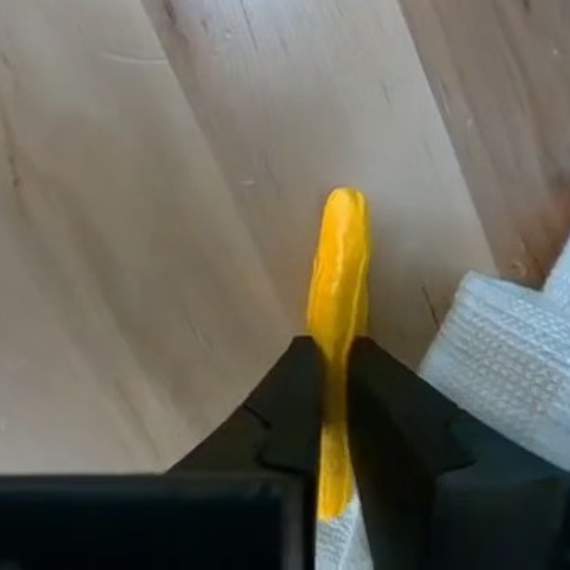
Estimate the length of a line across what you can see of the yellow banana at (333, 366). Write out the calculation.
Physical size ≈ 6.4 cm
Edge pixels: (326, 520), (343, 190)
Size in the image = sqrt((343 - 326)^2 + (520 - 190)^2) = 330 px
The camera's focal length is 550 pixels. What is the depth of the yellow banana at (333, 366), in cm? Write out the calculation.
Depth = focal length * physical size / size in the image = 550 * 6.4 / 330 = 10.7 cm
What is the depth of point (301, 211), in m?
0.110
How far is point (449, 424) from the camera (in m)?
0.070
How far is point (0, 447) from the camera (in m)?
0.115
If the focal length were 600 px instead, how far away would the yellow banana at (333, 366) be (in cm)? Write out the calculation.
Depth = focal length * physical size / size in the image = 600 * 6.4 / 330 = 11.6 cm
